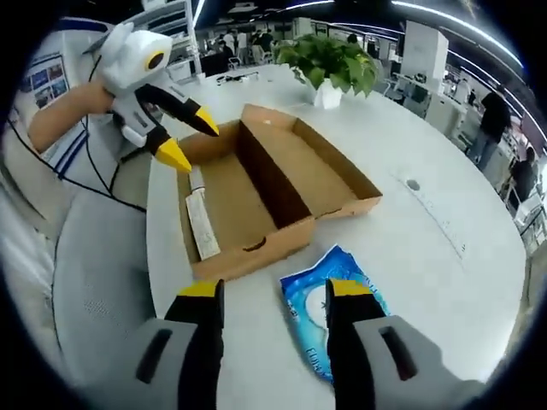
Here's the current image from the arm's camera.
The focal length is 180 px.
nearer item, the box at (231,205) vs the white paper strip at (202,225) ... white paper strip
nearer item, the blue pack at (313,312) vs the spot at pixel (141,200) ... blue pack at (313,312)
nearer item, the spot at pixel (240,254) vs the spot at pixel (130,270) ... spot at pixel (240,254)
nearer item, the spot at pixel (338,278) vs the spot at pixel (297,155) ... spot at pixel (338,278)
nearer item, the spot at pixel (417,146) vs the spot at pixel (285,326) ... spot at pixel (285,326)
